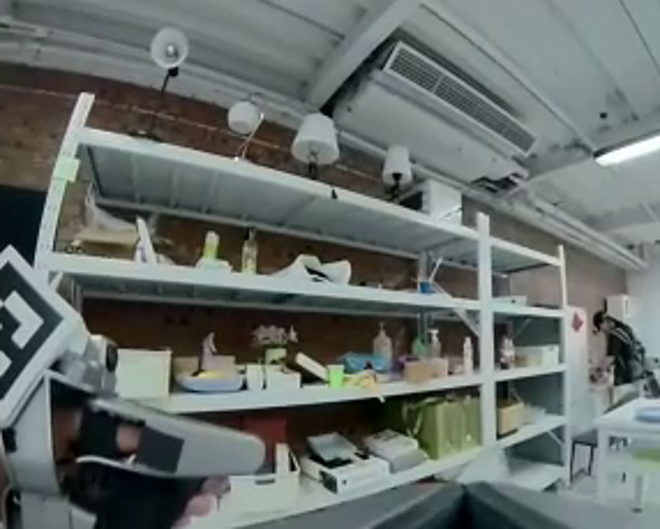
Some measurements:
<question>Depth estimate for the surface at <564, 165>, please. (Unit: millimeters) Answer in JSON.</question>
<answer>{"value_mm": 2431}</answer>
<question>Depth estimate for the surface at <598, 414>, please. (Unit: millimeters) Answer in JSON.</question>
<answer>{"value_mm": 2415}</answer>
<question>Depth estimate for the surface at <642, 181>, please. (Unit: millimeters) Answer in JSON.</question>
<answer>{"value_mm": 2548}</answer>
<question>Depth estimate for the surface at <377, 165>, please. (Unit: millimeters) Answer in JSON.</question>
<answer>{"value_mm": 2510}</answer>
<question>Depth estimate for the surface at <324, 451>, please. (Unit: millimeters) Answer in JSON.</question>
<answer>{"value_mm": 1452}</answer>
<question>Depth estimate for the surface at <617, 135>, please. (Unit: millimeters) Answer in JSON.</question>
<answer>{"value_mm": 2017}</answer>
